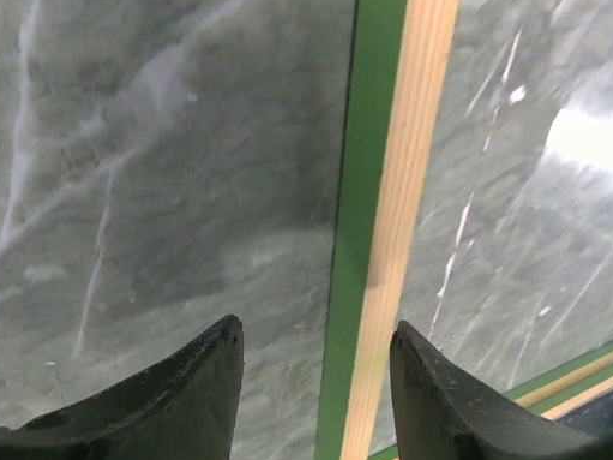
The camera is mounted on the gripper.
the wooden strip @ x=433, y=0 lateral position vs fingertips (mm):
right 28
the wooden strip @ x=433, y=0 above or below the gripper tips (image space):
above
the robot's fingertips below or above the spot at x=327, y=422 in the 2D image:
above
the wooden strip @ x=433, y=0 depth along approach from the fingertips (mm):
43
